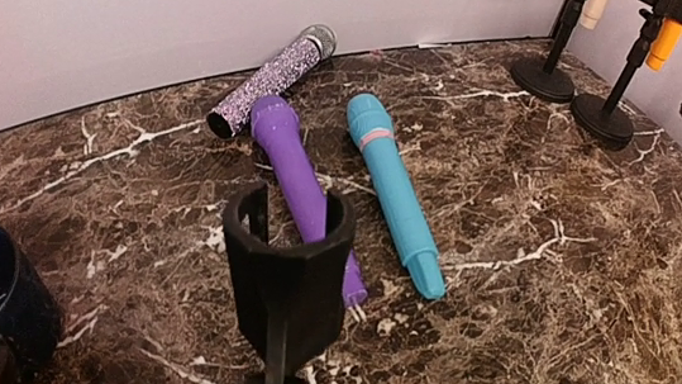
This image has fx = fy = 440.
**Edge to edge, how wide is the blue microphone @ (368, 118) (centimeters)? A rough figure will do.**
3cm

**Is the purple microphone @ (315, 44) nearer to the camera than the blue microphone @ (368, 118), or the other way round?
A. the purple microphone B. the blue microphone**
B.

